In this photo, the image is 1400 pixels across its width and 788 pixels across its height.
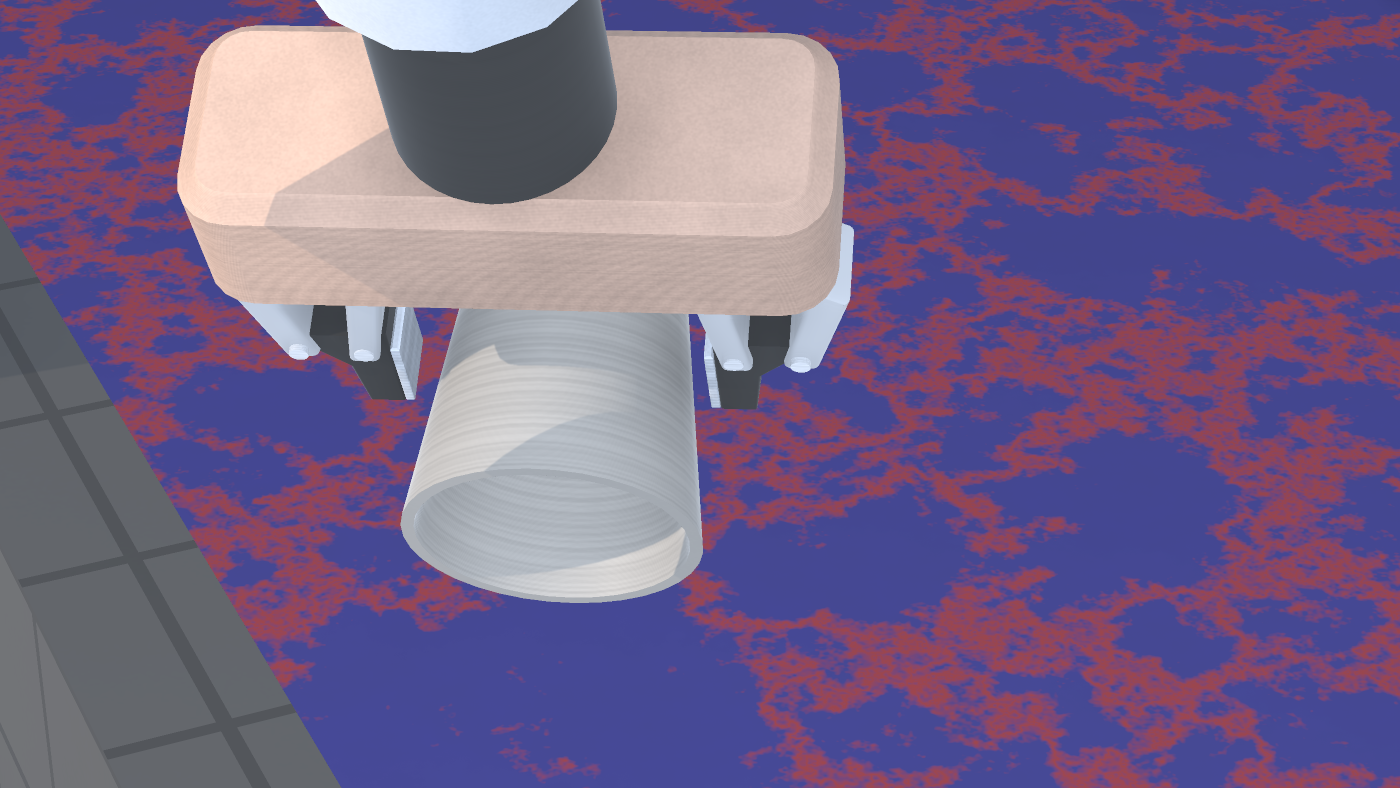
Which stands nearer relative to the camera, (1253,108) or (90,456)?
(90,456)

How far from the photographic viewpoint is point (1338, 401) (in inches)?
117.26

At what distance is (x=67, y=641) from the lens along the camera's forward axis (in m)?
0.340

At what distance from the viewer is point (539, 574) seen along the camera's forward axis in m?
0.757

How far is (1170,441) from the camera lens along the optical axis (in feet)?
9.555

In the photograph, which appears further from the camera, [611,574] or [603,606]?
[603,606]

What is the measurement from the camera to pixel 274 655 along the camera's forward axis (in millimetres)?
2604

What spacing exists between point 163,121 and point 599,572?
9.214 feet

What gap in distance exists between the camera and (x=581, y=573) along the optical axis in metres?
0.757

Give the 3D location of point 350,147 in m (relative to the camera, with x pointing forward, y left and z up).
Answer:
(0.648, 0.071, 0.050)

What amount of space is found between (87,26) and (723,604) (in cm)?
140.4

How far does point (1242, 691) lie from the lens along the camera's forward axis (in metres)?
2.572

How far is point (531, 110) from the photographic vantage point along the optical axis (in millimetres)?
610

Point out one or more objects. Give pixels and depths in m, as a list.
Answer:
- cup [567,425]: 0.705 m

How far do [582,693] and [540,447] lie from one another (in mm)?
1876

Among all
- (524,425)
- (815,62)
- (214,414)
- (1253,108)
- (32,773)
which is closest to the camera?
(32,773)

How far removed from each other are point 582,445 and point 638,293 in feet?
0.182

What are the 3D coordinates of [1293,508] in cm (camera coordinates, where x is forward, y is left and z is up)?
(281.4, -52.4, -10.1)
